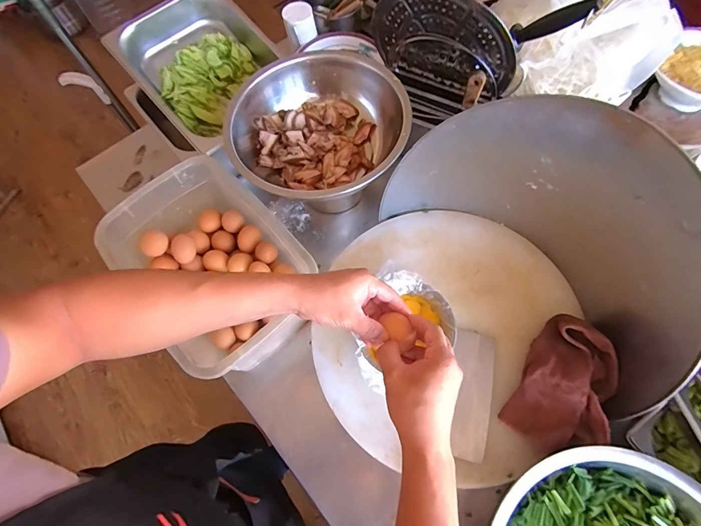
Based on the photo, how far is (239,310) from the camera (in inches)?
15.95

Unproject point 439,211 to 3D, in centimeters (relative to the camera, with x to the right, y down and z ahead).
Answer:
(18.0, -10.5, 73.1)

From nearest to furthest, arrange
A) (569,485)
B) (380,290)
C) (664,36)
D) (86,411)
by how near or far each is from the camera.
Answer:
1. (380,290)
2. (569,485)
3. (664,36)
4. (86,411)

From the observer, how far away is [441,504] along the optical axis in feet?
1.051

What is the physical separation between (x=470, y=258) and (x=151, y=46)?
797 millimetres

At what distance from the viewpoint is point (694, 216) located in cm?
40.6

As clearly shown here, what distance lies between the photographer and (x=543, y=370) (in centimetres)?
55.7

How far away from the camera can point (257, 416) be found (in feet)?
2.159

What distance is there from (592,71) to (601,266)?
37.5 cm

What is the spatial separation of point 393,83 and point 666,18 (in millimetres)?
438

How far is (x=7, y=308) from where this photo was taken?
319 millimetres

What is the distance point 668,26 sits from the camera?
22.77 inches

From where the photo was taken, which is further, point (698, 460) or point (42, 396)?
point (42, 396)

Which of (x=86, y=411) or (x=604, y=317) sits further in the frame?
(x=86, y=411)

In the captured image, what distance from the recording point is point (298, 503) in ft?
4.013

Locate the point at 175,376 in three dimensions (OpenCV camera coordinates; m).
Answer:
(-0.660, 0.430, 1.370)

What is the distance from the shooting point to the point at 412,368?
382 millimetres

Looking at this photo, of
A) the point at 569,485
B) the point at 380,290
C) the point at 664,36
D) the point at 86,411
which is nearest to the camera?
the point at 380,290

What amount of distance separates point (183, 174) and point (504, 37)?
1.946 feet

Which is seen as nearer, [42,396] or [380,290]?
[380,290]

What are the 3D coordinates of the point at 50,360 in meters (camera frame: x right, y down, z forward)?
(-0.279, 0.090, 0.337)

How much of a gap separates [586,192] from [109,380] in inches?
64.85

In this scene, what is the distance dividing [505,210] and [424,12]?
1.243ft
